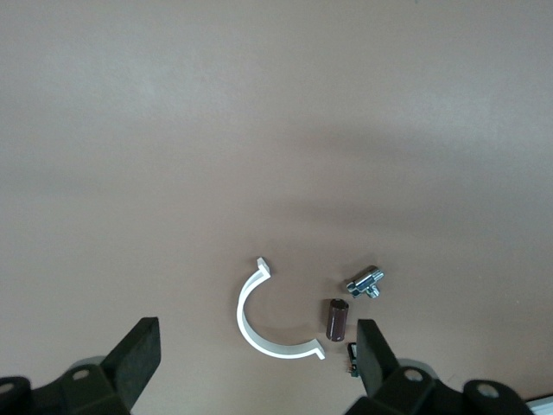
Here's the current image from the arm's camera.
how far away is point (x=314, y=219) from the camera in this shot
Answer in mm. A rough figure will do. 498 millimeters
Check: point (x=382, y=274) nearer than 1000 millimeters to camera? yes
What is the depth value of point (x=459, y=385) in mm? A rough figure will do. 597 millimeters
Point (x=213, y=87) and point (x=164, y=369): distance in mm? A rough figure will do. 465 millimeters
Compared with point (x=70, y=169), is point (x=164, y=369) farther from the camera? yes
